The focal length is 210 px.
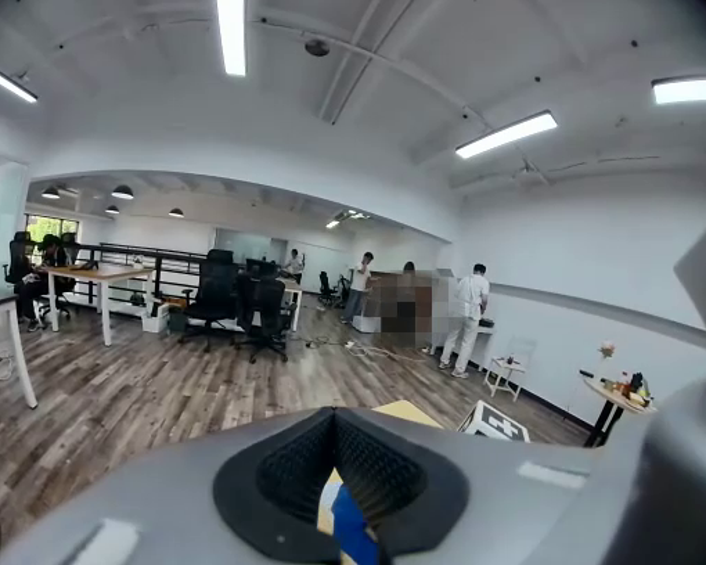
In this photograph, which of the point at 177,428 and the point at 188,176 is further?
the point at 188,176

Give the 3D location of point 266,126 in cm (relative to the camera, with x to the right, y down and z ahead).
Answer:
(-116.8, -225.6, 250.7)

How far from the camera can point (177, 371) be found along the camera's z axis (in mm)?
1371

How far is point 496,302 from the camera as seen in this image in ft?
10.288

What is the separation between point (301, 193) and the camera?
2774 mm

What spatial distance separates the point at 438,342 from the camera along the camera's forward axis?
358.0 centimetres

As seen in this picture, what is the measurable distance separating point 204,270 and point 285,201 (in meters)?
3.392

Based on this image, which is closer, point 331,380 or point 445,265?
point 331,380

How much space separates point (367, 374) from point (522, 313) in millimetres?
2508

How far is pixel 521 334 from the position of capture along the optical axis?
265.7 cm

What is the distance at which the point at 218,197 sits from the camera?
448.9 cm

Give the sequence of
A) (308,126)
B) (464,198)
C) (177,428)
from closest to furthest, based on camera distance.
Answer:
(177,428) < (308,126) < (464,198)

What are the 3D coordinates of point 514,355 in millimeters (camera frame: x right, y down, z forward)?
(2438, 1018, 2627)

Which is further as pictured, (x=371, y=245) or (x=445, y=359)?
(x=371, y=245)

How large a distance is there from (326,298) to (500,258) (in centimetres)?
420.4

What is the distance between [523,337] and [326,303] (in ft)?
15.363

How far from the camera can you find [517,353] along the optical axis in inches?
101.84

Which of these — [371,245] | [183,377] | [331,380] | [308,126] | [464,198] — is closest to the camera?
[183,377]

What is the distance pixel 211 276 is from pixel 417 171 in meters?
3.637

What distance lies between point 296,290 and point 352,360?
4.553 ft

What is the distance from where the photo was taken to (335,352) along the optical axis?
109.46 inches

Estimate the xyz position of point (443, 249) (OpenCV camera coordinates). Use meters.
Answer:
(1.805, -0.668, 4.055)

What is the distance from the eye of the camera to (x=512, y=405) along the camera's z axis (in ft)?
6.711
